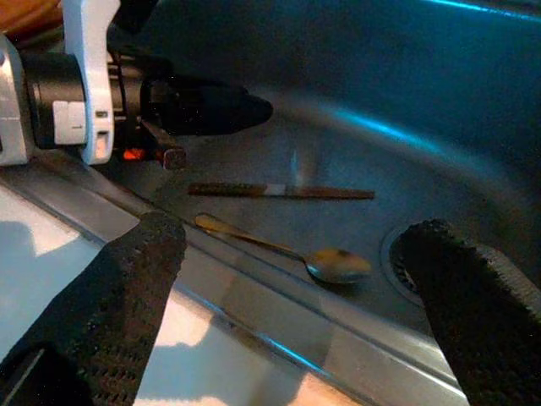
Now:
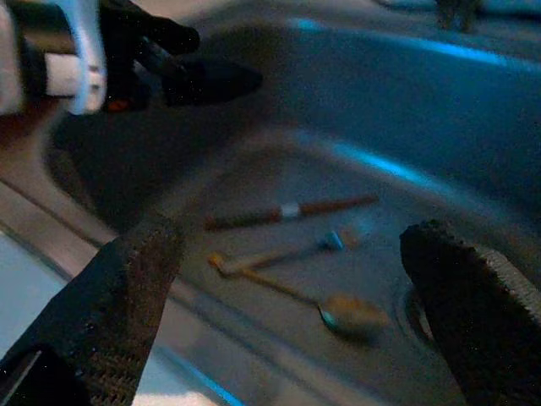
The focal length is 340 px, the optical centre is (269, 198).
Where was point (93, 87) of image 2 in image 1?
moved
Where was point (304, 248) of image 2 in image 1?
[289, 205]
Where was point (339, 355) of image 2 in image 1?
hidden
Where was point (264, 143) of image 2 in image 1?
hidden
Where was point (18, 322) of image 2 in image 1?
[6, 263]
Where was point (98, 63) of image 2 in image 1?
moved
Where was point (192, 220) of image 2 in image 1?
[177, 183]
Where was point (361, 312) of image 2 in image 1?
[345, 262]
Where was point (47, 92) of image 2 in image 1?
moved
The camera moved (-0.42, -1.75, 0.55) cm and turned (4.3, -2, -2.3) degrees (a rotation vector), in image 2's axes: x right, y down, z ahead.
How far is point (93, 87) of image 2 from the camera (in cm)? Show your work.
Match in image 1: it moved, so can't triangulate
Depth ≈ 17.9 cm
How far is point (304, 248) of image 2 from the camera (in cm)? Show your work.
Match in image 1: (289, 205)
Lens distortion: small
Corrected for the turn = (289, 205) rotated by (-4.3, 2, 2.3) degrees = (300, 232)
Shift in y = 232 − 248 = -16 px
Pixels from centre = 232 − 198 = 34 px
Depth = (focal length × move down − pixels from centre × move ahead) ÷ shift = (340 × (-1.75) − 34 × 0.55) ÷ (-16) = (-595 − 18.7) ÷ (-16) = -613.7 ÷ (-16) = 38.4 cm
